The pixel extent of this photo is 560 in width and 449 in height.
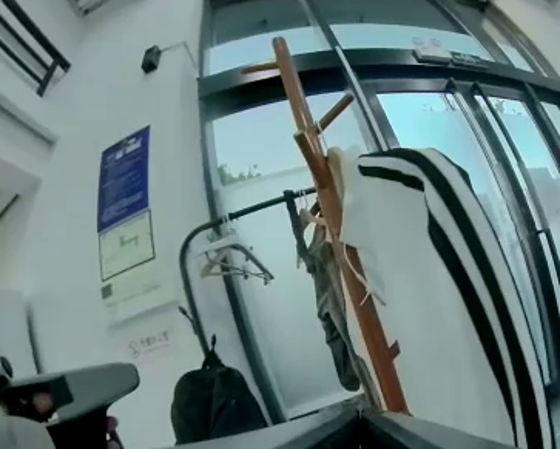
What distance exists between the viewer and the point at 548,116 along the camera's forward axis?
118.5cm

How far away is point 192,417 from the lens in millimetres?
569

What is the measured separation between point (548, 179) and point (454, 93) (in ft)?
3.154

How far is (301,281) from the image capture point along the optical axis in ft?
3.580

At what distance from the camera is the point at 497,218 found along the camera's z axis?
1.022m

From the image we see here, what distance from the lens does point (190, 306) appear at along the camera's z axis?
2.640 ft

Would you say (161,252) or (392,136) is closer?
(161,252)

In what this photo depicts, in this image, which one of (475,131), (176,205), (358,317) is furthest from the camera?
(475,131)

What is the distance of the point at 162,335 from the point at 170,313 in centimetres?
9.5

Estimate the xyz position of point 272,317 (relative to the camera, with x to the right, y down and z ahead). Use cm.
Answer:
(-5.2, 42.6, 106.2)

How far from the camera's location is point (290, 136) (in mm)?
1452

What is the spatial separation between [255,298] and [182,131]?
845 mm

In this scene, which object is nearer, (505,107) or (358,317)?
(358,317)

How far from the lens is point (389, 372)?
262 millimetres

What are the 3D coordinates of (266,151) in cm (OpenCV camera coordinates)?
(-8.8, -41.8, 143.0)

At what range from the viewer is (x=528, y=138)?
117.8 cm

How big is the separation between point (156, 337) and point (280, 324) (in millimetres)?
529

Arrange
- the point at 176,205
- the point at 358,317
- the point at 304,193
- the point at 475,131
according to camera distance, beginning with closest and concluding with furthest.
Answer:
the point at 358,317 → the point at 304,193 → the point at 176,205 → the point at 475,131

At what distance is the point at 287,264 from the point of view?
3.706 ft

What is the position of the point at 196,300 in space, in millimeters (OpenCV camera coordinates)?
(-305, 251, 826)

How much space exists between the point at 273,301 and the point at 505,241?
4.545ft

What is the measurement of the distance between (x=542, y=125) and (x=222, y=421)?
2.807 metres

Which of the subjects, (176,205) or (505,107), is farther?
(505,107)
